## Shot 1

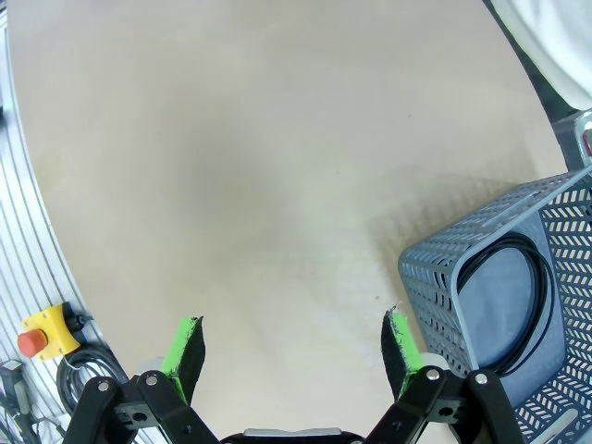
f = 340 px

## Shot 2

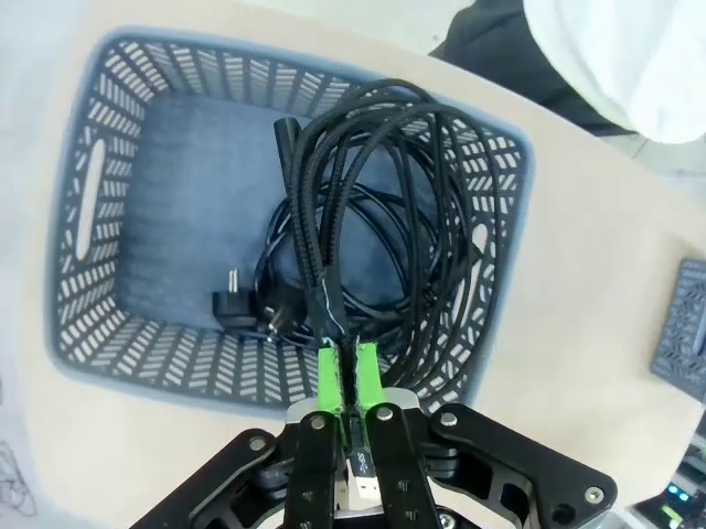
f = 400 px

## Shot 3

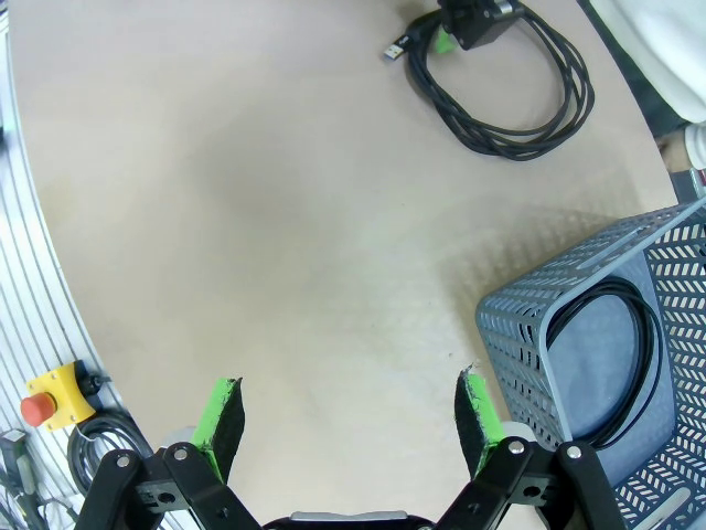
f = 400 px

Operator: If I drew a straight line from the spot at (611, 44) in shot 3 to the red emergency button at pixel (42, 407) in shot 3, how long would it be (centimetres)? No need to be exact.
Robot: 78 centimetres
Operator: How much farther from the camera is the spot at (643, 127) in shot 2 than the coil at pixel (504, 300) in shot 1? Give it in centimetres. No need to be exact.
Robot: 7 centimetres
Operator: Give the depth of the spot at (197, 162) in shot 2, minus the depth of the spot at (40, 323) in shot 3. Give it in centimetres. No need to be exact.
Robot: -11 centimetres
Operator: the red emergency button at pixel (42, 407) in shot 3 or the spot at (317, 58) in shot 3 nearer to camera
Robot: the spot at (317, 58) in shot 3
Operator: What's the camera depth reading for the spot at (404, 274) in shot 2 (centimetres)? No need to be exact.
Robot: 37 centimetres
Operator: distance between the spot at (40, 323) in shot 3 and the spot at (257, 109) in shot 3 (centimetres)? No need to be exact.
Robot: 43 centimetres
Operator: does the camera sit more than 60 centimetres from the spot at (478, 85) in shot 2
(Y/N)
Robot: N
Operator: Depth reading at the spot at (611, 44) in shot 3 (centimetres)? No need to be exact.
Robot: 33 centimetres
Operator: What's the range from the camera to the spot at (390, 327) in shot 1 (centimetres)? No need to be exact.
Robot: 12 centimetres
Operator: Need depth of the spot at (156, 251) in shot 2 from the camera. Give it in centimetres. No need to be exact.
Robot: 32 centimetres
